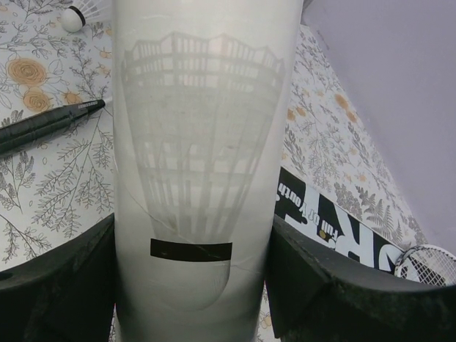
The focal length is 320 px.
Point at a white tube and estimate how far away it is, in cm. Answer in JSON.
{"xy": [206, 51], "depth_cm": 8.1}
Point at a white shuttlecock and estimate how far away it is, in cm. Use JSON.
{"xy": [76, 16], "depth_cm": 39.1}
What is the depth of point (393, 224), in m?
0.559
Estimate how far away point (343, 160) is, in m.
0.577
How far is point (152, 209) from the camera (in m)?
0.094
